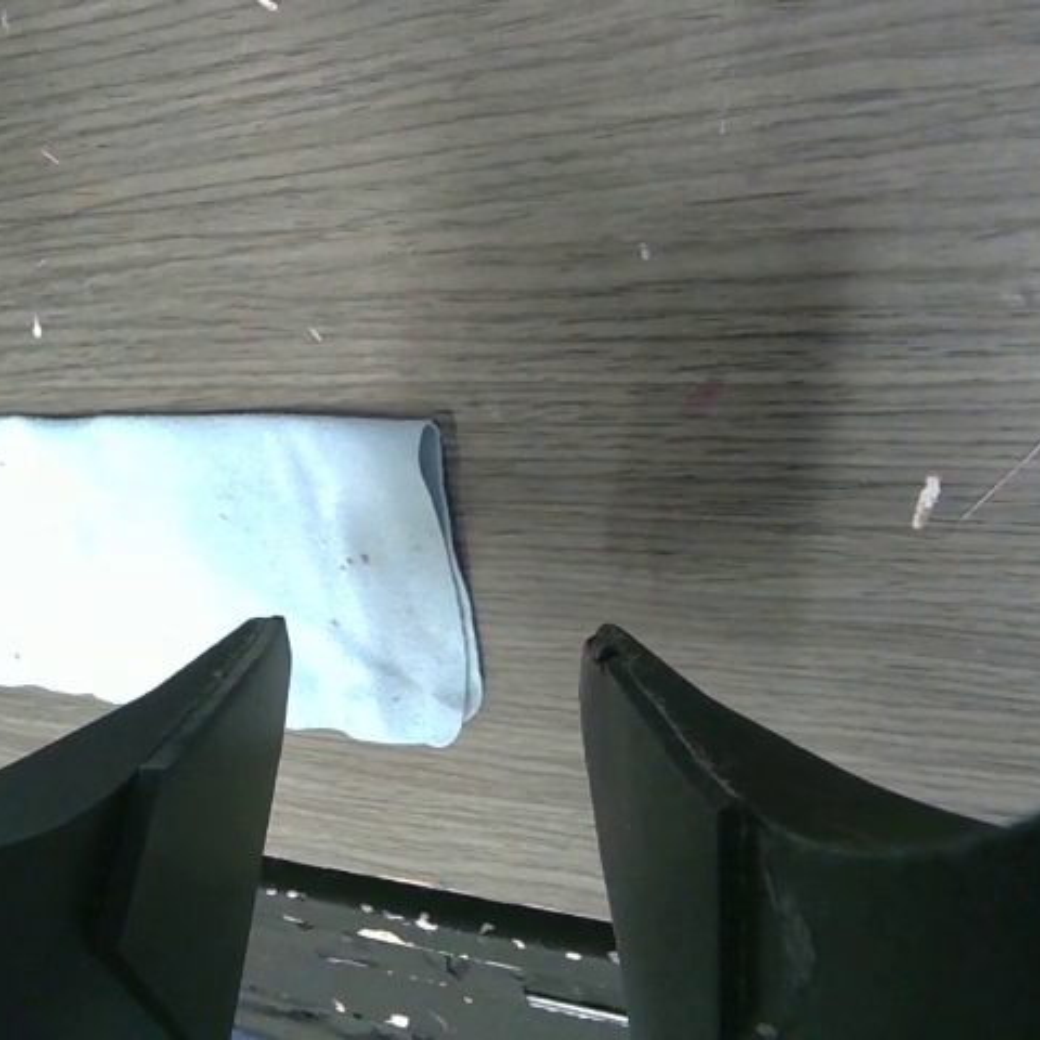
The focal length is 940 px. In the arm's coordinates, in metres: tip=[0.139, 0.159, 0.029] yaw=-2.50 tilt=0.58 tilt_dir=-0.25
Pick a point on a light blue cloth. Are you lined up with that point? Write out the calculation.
Light blue cloth: at (115, 531)
Where the gripper would land: (475, 585)
Gap right in the image: about -0.078 m
Gap up in the image: about -0.001 m
Image right, in the arm's axes = (cos(yaw), sin(yaw)) = (cos(-2.50), sin(-2.50)) = (-0.801, -0.598)
Image up, in the arm's axes = (-sin(yaw), cos(yaw)) = (0.598, -0.801)
Move = gap right * image right + gap up * image up = -0.078 * (-0.801, -0.598) + (-0.001) * (0.598, -0.801) = (0.062, 0.047) m
New position = tip + move = (0.139, 0.159) + (0.062, 0.047) = (0.201, 0.206) m
Length of the move = sqrt(0.062^2 + 0.047^2) = 0.078 m
Lined up (within 0.02 m)? 0.078 >= 0.02, so no
